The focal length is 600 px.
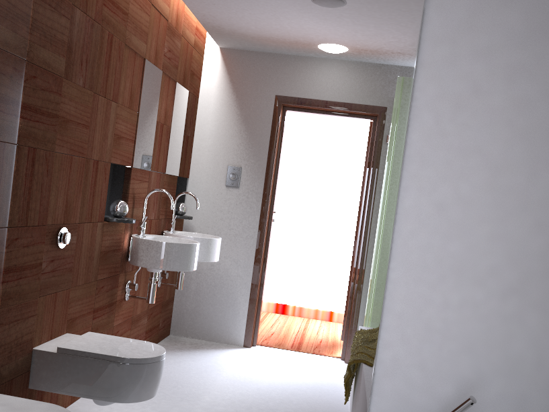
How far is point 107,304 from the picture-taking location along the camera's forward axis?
222cm

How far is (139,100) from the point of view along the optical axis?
7.26 feet

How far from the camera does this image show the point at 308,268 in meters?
2.13

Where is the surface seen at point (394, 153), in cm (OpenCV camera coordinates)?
(42, -18, 210)

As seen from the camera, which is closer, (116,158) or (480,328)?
(480,328)

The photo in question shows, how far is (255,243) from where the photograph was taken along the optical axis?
2157 millimetres

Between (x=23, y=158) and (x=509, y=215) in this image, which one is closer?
(x=509, y=215)

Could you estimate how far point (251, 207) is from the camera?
2.16 meters

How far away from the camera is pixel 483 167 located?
208 cm

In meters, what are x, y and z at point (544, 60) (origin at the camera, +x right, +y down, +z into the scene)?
(0.93, -0.50, 2.06)

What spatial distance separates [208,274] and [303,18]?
38.6 inches

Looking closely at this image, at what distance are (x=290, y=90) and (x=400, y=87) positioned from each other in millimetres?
387

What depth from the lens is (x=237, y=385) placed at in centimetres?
216

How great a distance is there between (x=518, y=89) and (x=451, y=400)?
1111 mm

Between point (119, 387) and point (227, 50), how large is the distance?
131 centimetres

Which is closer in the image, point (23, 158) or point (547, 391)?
point (547, 391)

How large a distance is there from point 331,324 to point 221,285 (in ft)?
1.39

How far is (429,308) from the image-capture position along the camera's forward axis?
2.10m

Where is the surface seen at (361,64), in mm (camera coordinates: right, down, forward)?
(305, -496, 2114)

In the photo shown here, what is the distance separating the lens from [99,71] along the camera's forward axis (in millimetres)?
2233

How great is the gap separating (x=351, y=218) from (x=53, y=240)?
44.1 inches
